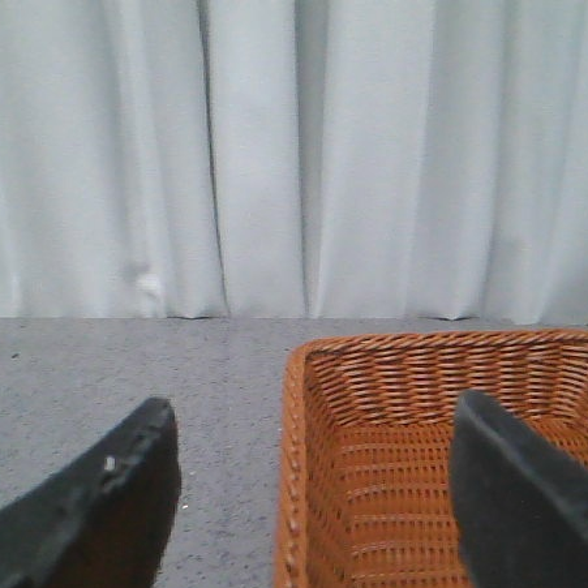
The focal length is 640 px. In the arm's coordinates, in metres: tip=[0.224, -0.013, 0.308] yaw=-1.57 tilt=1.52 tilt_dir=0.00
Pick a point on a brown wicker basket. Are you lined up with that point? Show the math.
Brown wicker basket: pixel (367, 535)
Where the gripper would land if it went straight down: below the image
Offset right in the image ≈ 0.039 m
Offset up in the image ≈ 0.188 m
Image right, in the arm's axes = (cos(yaw), sin(yaw)) = (cos(-1.57), sin(-1.57)) = (0.001, -1.000)
Image up, in the arm's axes = (-sin(yaw), cos(yaw)) = (1.000, 0.001)
Move = offset right × image right + offset up × image up = 0.039 × (0.001, -1.000) + 0.188 × (1.000, 0.001) = (0.188, -0.039) m
New position = tip + move = (0.224, -0.013) + (0.188, -0.039) = (0.412, -0.052) m
Distance to move = √(0.188² + (-0.039)²) = 0.192 m
Lined up (within 0.02 m)? 0.192 ≥ 0.02, so no
